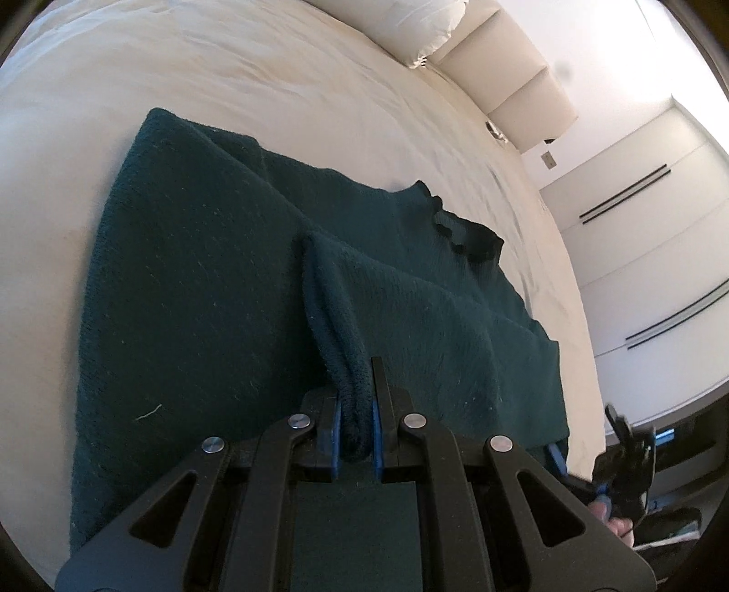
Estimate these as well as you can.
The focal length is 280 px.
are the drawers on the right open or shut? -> they look shut
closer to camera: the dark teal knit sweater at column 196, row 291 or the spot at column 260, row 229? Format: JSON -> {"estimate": "dark teal knit sweater at column 196, row 291"}
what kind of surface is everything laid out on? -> a bed with a cream sheet
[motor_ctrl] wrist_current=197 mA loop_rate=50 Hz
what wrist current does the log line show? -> 197 mA
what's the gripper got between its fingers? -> it's pinching a fold of dark teal fabric.
